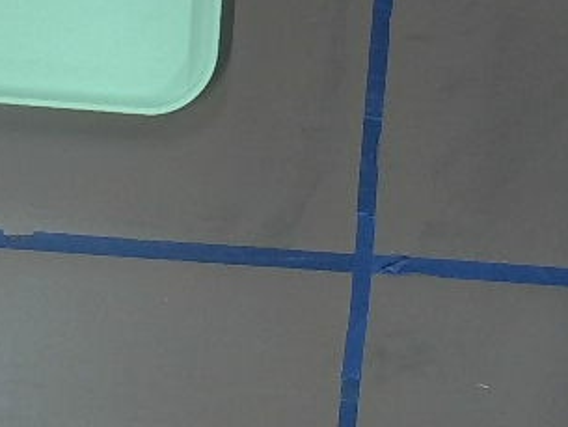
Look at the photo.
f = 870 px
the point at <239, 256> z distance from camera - 458 millimetres
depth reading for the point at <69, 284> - 449 millimetres
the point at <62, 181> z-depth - 448 millimetres
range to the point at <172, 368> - 454 millimetres
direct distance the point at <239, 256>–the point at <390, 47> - 135 millimetres
